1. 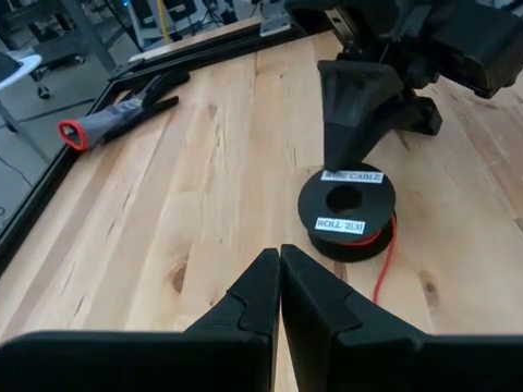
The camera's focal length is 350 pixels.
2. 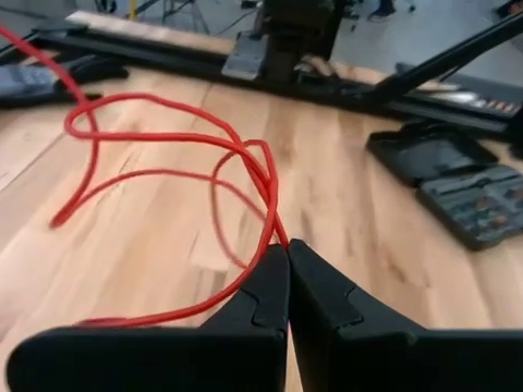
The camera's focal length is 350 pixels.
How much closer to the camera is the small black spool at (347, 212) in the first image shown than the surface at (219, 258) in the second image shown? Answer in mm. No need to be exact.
49

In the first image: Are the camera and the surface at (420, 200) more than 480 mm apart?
No

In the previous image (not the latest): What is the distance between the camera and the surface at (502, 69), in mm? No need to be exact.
229

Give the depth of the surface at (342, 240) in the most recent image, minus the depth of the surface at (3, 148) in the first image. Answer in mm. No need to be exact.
-2502

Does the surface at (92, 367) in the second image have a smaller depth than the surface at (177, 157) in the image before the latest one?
Yes

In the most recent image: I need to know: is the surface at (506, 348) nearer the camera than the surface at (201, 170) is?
Yes

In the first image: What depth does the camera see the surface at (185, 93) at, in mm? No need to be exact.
560

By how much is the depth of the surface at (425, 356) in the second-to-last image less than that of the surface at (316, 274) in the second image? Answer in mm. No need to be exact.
45

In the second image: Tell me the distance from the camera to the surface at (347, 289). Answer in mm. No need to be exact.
73

